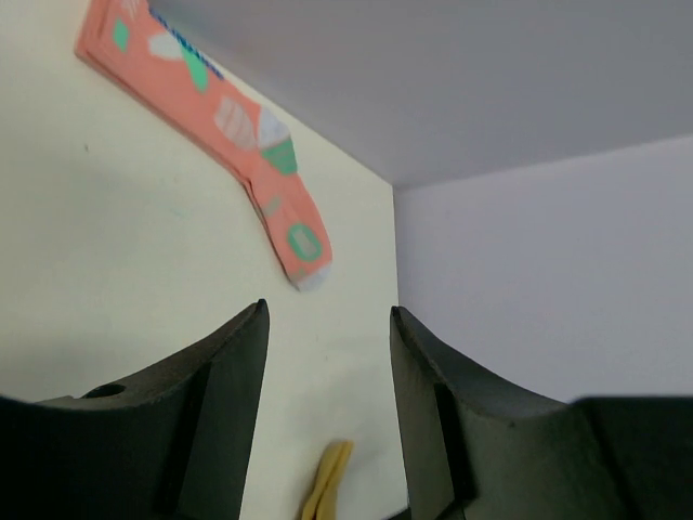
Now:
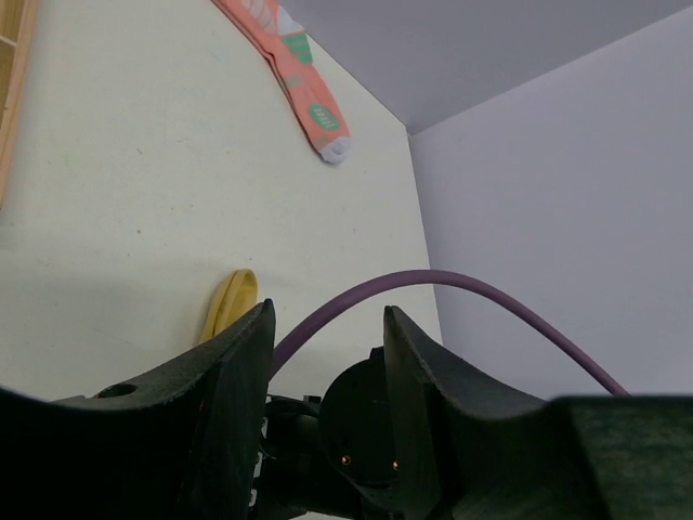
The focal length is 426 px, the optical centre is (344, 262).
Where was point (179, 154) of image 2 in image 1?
hidden
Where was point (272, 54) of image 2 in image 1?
[249, 180]
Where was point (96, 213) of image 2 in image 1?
out of view
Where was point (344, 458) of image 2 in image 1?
moved
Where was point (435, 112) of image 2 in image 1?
[426, 178]
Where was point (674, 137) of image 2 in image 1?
[666, 274]
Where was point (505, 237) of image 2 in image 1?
[480, 333]
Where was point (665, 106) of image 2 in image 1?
[664, 238]
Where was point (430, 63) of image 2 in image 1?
[429, 146]
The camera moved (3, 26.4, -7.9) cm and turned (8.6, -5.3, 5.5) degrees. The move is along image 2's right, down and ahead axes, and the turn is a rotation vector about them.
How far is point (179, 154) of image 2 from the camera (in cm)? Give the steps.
In image 1: hidden, so can't triangulate
Estimated depth ~ 40.4 cm
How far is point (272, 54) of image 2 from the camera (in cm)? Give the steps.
In image 1: (249, 180)
Lens distortion: small
Corrected for the turn = (249, 180) rotated by (-8.6, 5.3, -5.5) degrees = (287, 253)
Disparity in y = 253 - 54 = 199 px
Pixels from centre = 253 - 262 = -9 px
Depth = (focal length * move down - pixels from centre * move ahead) / disparity = (426 * 26.4 - (-9) * (-7.9)) / 199 = (11246.4 - 71.1) / 199 = 11175.3 / 199 = 56.2 cm
